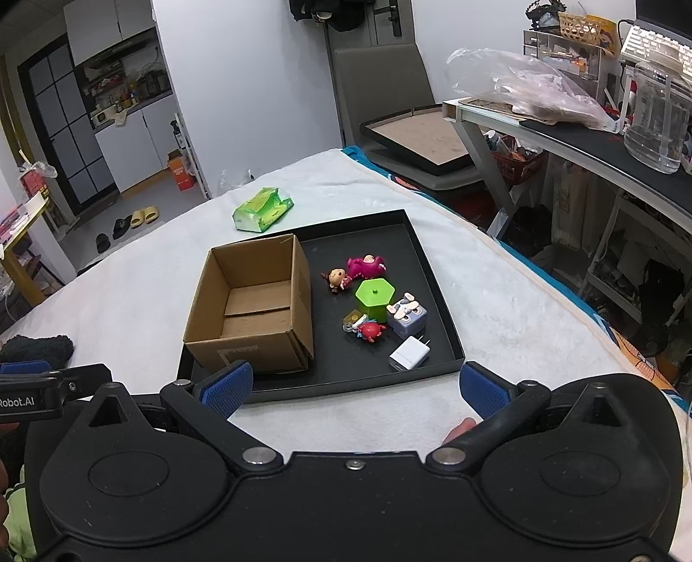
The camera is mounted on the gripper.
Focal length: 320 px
pixel of the white charger ... (410, 354)
green hexagonal pot pixel ... (374, 297)
camera range to point (214, 106) (cm) ... 136.4
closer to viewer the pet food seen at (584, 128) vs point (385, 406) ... Pet food not found.
depth reading for the red toy seen at (370, 330) (cm) ... 42.8
